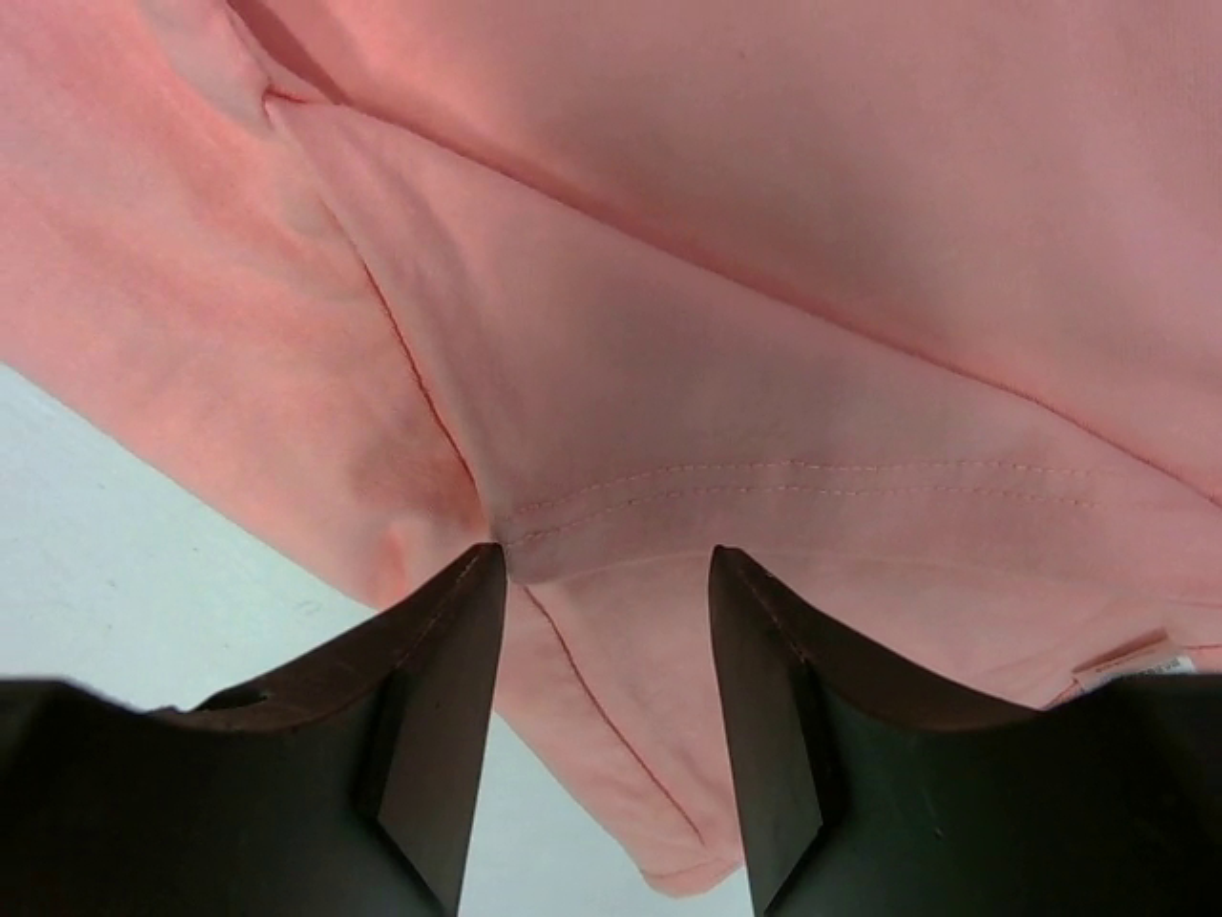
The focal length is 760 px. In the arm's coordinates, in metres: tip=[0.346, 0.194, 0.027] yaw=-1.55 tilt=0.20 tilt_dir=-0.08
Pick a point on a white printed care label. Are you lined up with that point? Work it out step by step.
White printed care label: pixel (1148, 658)
Where the gripper would land: (603, 520)
Gap right in the picture ≈ 0.141 m
Gap up in the picture ≈ -0.055 m
Picture right, in the arm's axes = (cos(yaw), sin(yaw)) = (cos(-1.55), sin(-1.55)) = (0.021, -1.000)
Picture up, in the arm's axes = (-sin(yaw), cos(yaw)) = (1.000, 0.021)
Move = gap right * picture right + gap up * picture up = 0.141 * (0.021, -1.000) + (-0.055) * (1.000, 0.021) = (-0.052, -0.142) m
Goal = tip + move = (0.346, 0.194) + (-0.052, -0.142) = (0.294, 0.052) m
Distance to move = sqrt((-0.052)^2 + (-0.142)^2) = 0.151 m
Lined up (within 0.02 m)? 0.151 >= 0.02, so no
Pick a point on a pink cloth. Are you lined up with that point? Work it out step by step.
Pink cloth: pixel (837, 287)
Where the gripper would land: (603, 520)
Gap right in the picture ≈ 0.043 m
Gap up in the picture ≈ 0.048 m
Picture right, in the arm's axes = (cos(yaw), sin(yaw)) = (cos(-1.55), sin(-1.55)) = (0.021, -1.000)
Picture up, in the arm's axes = (-sin(yaw), cos(yaw)) = (1.000, 0.021)
Move = gap right * picture right + gap up * picture up = 0.043 * (0.021, -1.000) + 0.048 * (1.000, 0.021) = (0.049, -0.042) m
Goal = tip + move = (0.346, 0.194) + (0.049, -0.042) = (0.395, 0.152) m
Distance to move = sqrt(0.049^2 + (-0.042)^2) = 0.065 m
Lined up (within 0.02 m)? 0.065 >= 0.02, so no
